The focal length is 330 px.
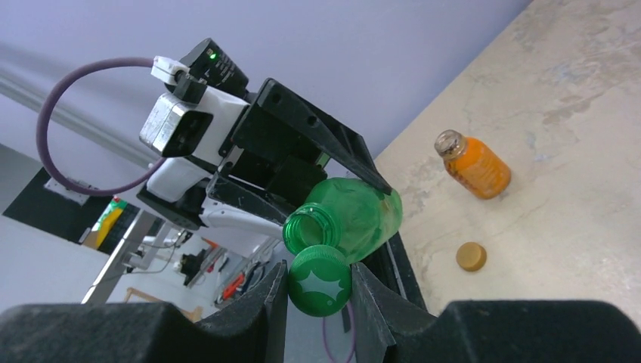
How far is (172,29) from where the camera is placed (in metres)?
0.64

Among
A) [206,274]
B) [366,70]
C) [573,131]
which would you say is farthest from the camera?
[206,274]

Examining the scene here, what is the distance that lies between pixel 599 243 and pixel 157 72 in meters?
0.45

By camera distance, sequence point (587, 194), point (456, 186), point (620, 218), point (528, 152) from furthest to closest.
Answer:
point (456, 186)
point (528, 152)
point (587, 194)
point (620, 218)

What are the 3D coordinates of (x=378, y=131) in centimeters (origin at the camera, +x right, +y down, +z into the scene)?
(12.7, -13.1, 80.3)

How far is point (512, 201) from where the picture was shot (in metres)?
0.45

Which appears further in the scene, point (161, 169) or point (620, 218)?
point (161, 169)

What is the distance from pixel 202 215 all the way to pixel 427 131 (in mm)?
481

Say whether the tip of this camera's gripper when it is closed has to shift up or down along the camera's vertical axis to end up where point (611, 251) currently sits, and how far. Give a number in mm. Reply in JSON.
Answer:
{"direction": "down", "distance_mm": 32}

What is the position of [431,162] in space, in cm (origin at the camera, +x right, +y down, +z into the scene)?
(20.5, -4.5, 63.6)

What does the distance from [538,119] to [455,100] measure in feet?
0.69

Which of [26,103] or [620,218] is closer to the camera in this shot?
[620,218]

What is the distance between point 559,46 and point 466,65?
218 millimetres

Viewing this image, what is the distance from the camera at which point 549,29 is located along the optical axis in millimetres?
560

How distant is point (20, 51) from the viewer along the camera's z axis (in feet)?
2.12

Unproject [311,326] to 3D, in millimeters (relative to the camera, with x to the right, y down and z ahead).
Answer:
(-31, 287, 668)

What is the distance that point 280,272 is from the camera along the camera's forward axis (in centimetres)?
11.5

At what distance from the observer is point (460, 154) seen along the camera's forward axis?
44.0 cm

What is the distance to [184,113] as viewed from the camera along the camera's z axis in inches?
8.89

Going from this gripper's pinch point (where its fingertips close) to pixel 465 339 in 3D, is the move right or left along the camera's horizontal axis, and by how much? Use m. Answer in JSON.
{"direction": "right", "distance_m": 0.016}

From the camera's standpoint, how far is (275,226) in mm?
587

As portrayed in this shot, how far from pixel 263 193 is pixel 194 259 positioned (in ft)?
5.44

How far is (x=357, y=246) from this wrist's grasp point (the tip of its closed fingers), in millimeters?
77

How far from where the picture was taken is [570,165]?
413 millimetres

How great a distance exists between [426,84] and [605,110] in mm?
379

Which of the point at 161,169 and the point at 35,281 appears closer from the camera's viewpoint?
the point at 161,169

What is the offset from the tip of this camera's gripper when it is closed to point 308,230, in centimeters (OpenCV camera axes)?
(-0.8, -1.1, 4.1)
